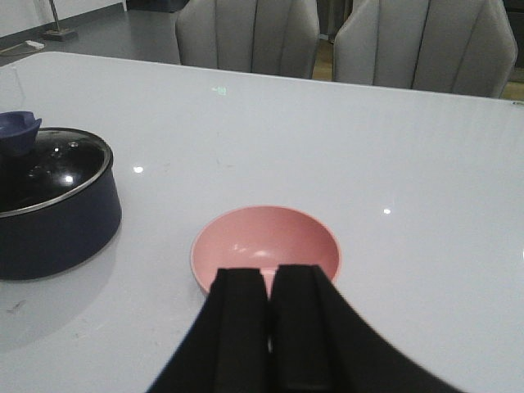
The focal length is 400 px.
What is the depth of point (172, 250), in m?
0.44
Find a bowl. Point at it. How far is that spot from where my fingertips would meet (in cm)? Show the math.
Where the fingertips would meet: pixel (270, 297), depth ~ 11.7 cm
Bowl: pixel (263, 237), depth ~ 40.7 cm
Ahead = object depth - fingertip depth = 40.7 - 11.7 = 29.0 cm
Right of the fingertips ~ 0.0 cm
Down from the fingertips ~ 2.0 cm
Total distance = sqrt(ahead**2 + right**2 + down**2) = sqrt(29.0**2 + 0.0**2 + 2.0**2) = 29.1 cm
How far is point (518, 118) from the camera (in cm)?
71.9
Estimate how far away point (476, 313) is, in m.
0.37
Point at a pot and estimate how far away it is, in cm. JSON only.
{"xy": [60, 212], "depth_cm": 37.2}
